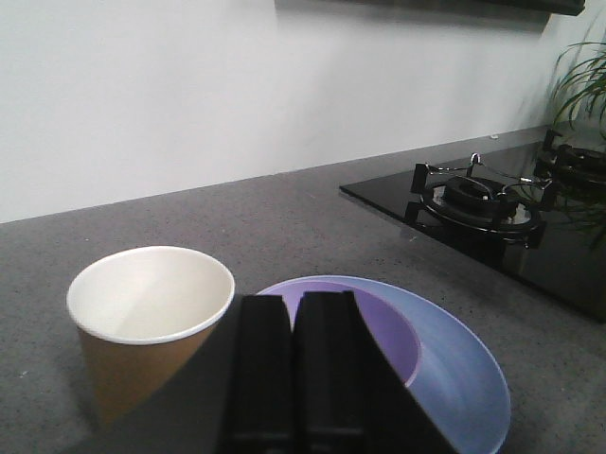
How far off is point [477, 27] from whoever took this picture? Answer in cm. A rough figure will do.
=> Estimated at 101 centimetres.
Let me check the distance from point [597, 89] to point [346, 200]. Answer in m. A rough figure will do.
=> About 1.02 metres apart.
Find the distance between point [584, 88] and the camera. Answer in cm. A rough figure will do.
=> Point [584, 88] sits about 141 centimetres away.
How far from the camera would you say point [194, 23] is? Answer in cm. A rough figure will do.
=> 62 centimetres or so.
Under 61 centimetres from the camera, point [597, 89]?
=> nope
